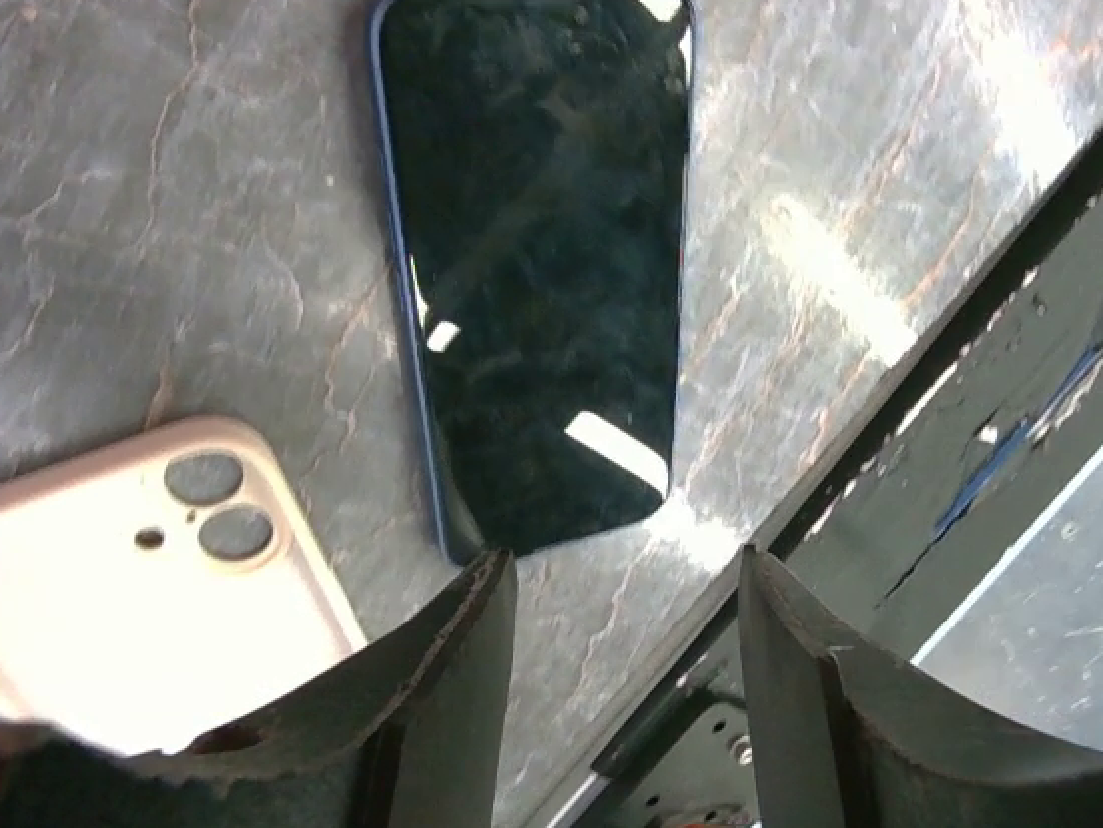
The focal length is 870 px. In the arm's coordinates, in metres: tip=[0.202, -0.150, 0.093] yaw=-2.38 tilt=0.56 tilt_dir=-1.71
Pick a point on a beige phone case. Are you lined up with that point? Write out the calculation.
Beige phone case: pixel (118, 577)
Spot straight below the gripper: (482, 379)
Error right in the picture ≈ -0.090 m
Error up in the picture ≈ -0.032 m
Picture right, in the arm's axes = (cos(yaw), sin(yaw)) = (cos(-2.38), sin(-2.38)) = (-0.724, -0.690)
Picture up, in the arm's axes = (-sin(yaw), cos(yaw)) = (0.690, -0.724)
Move = error right × picture right + error up × picture up = -0.090 × (-0.724, -0.690) + (-0.032) × (0.690, -0.724) = (0.043, 0.085) m
New position = tip + move = (0.202, -0.150) + (0.043, 0.085) = (0.245, -0.065) m
Length of the move = √(0.043² + 0.085²) = 0.095 m
Lined up (within 0.02 m)? 0.095 ≥ 0.02, so no
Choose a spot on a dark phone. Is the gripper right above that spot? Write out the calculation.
Dark phone: pixel (547, 258)
Spot straight below the gripper: (482, 379)
Error right in the picture ≈ 0.018 m
Error up in the picture ≈ 0.029 m
Picture right, in the arm's axes = (cos(yaw), sin(yaw)) = (cos(-2.38), sin(-2.38)) = (-0.724, -0.690)
Picture up, in the arm's axes = (-sin(yaw), cos(yaw)) = (0.690, -0.724)
Move = error right × picture right + error up × picture up = 0.018 × (-0.724, -0.690) + 0.029 × (0.690, -0.724) = (0.007, -0.033) m
New position = tip + move = (0.202, -0.150) + (0.007, -0.033) = (0.209, -0.183) m
Length of the move = √(0.007² + (-0.033)²) = 0.034 m
Lined up (within 0.02 m)? 0.034 ≥ 0.02, so no
